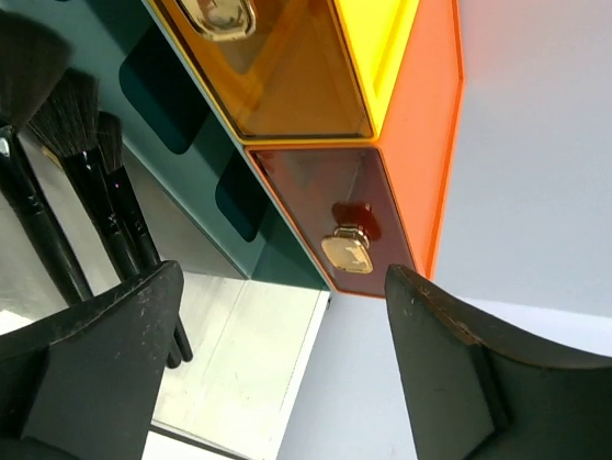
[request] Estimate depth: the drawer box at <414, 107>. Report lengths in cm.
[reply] ~24.1 centimeters
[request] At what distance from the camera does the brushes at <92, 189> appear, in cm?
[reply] ~21.1 centimeters
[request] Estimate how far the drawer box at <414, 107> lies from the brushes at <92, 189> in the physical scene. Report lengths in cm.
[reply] ~17.7 centimeters
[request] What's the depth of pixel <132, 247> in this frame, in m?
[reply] ~0.232 meters
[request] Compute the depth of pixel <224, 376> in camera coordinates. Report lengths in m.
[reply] ~0.491 meters
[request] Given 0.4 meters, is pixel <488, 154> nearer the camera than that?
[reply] no
